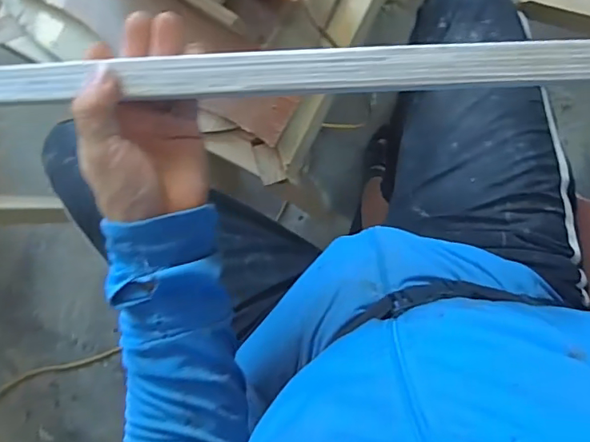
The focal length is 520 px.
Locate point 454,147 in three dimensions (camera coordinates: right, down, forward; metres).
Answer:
(0.168, -0.079, 0.529)

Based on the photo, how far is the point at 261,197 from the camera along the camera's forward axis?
106.4 cm

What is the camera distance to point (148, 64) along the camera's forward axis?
33.1 cm

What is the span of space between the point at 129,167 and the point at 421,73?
0.194 m

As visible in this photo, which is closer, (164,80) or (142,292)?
(164,80)

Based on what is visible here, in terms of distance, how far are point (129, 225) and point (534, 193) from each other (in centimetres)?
38.1

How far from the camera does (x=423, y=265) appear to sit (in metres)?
0.454

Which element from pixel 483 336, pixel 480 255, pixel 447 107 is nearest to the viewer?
pixel 483 336

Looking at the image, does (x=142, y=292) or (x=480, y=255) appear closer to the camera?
(x=142, y=292)

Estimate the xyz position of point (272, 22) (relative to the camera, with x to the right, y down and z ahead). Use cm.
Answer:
(-2.6, -24.2, 60.8)

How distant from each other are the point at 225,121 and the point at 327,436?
458 millimetres

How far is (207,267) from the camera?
364mm

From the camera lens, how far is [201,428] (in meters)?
0.376

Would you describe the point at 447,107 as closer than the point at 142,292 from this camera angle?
No

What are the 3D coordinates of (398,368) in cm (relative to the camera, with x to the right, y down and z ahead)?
(6.0, 8.3, 30.2)

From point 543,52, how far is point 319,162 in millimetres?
759

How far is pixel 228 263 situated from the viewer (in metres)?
0.553

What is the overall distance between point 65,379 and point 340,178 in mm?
738

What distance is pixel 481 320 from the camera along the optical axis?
1.104ft

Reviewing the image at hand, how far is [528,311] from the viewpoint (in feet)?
1.217

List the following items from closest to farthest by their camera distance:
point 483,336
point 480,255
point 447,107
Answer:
point 483,336, point 480,255, point 447,107

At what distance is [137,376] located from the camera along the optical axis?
0.374 m

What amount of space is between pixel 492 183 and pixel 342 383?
0.957ft
